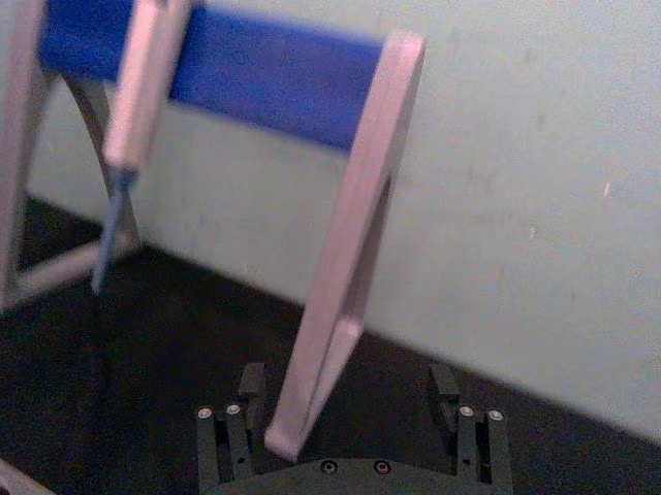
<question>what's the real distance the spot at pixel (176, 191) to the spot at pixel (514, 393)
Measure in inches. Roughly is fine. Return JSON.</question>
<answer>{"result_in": 16}</answer>
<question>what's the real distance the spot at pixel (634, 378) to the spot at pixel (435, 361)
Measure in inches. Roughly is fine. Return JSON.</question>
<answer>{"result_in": 7}</answer>
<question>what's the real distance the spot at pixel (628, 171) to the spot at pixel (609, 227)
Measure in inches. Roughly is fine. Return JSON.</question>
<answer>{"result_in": 2}</answer>
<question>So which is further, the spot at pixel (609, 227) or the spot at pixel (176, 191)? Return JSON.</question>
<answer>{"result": "spot at pixel (176, 191)"}</answer>
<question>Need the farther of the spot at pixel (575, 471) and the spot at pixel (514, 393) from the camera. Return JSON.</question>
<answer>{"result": "spot at pixel (514, 393)"}</answer>
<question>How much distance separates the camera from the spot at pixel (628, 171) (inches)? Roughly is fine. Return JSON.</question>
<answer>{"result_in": 12}</answer>
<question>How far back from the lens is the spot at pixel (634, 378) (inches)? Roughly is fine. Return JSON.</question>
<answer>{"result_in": 14}</answer>
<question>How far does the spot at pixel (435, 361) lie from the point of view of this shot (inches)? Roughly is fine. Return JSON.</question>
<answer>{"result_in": 16}</answer>
